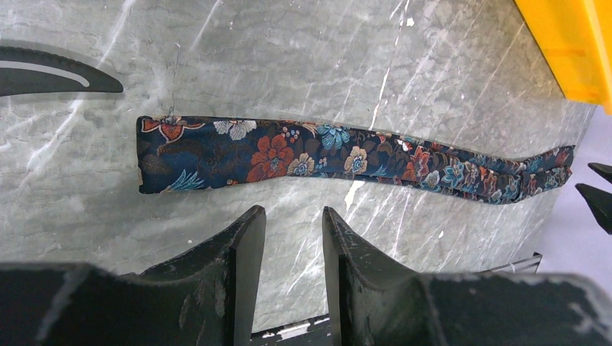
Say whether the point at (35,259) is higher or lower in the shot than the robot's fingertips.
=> lower
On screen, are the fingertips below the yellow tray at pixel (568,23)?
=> yes
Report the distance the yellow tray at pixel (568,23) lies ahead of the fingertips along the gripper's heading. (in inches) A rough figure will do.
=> 9 in
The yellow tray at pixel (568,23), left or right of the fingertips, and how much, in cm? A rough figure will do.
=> right: 25 cm
